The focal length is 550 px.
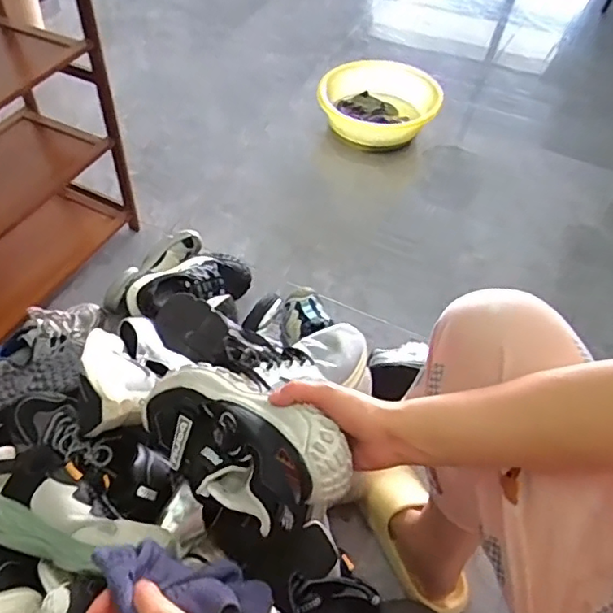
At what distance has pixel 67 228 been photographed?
3.589 ft

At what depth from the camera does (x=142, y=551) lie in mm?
436

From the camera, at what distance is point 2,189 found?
1000 millimetres

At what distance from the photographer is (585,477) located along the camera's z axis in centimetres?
44.9

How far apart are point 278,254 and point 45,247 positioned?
47.2 centimetres

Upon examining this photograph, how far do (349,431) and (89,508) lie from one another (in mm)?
282

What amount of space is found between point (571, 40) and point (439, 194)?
88.0 centimetres

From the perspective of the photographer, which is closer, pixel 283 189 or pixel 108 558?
pixel 108 558

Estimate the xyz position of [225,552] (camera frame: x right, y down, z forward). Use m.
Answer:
(-0.096, 0.289, 0.640)

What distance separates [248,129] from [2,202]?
0.611m

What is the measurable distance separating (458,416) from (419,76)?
1148 mm

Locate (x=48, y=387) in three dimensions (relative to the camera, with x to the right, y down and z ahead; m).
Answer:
(-0.386, 0.120, 0.787)

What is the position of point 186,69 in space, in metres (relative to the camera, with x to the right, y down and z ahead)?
(-0.329, -0.645, 1.488)

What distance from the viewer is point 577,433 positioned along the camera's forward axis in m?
0.416

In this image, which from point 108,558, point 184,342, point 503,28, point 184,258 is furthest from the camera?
point 503,28

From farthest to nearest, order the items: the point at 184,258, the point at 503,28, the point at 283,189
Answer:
the point at 503,28, the point at 283,189, the point at 184,258

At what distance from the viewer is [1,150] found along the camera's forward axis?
98.6 centimetres

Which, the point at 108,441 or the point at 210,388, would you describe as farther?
the point at 108,441

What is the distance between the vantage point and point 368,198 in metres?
1.297

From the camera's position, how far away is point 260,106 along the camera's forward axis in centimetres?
141.6

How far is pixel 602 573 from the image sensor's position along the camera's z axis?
447mm

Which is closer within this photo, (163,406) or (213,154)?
(163,406)

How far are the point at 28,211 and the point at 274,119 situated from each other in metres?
0.641
